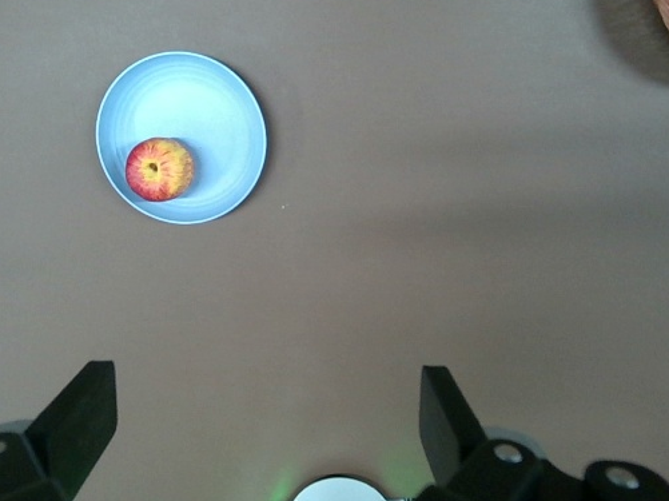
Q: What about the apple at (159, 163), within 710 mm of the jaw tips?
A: Yes
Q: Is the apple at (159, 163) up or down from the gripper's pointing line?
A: Up
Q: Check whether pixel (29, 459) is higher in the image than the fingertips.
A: No
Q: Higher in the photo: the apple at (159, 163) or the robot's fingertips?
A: The apple at (159, 163)
